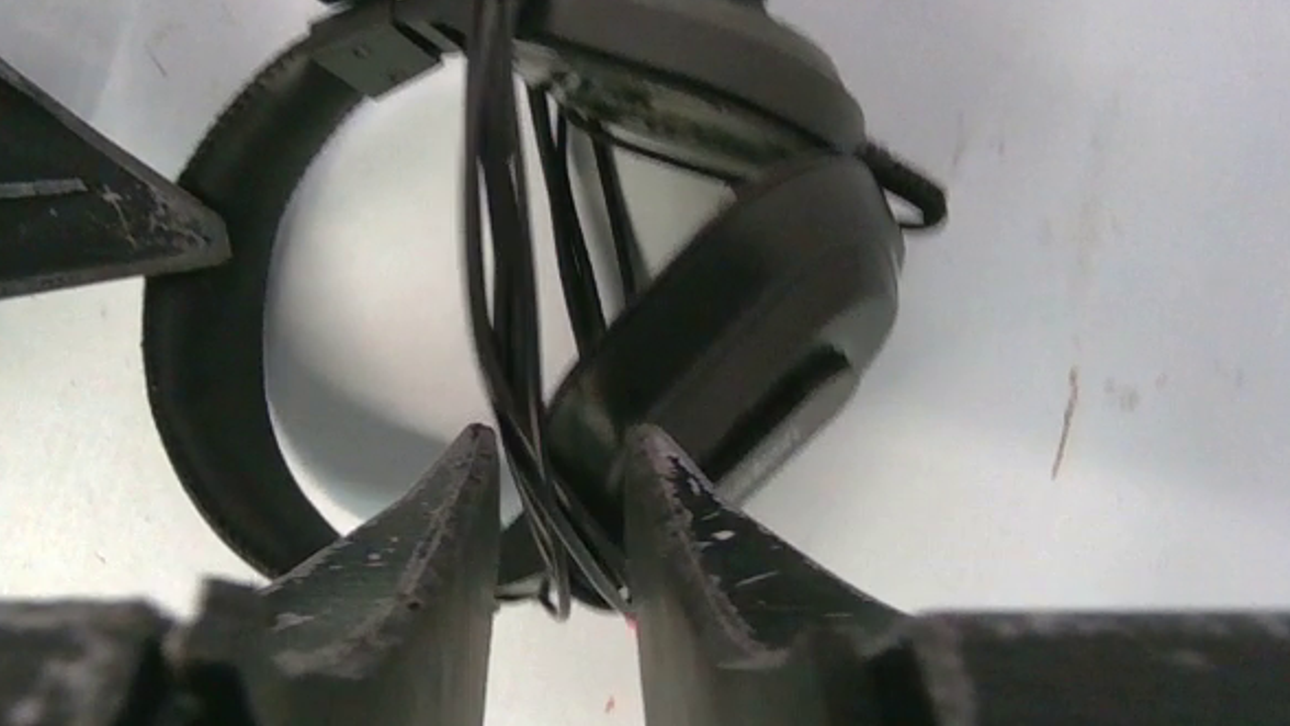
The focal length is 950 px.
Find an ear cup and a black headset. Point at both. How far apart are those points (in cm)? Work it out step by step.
Ear cup: at (731, 354), depth ≈ 16.5 cm
Black headset: at (635, 33), depth ≈ 18.8 cm
Offset in the image plane ≈ 6.5 cm
Depth offset = 18.8 - 16.5 = 2.3 cm
Distance = √(offset in the image plane² + depth offset²) = √(6.5² + 2.3²) = 6.9 cm
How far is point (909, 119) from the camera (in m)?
0.24
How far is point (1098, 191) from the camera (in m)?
0.23
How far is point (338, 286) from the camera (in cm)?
27.3
